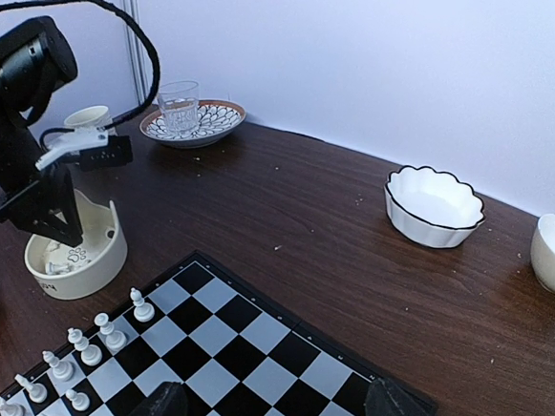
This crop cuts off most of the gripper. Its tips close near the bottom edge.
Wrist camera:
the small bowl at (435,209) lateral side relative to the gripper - Right
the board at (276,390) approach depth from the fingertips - 4 inches
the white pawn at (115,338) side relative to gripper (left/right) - Left
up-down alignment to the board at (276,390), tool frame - 5 inches down
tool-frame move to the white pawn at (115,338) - 5 inches left, 4 inches down and 5 inches forward
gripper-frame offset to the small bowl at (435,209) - 9 inches right, 2 inches down and 13 inches forward
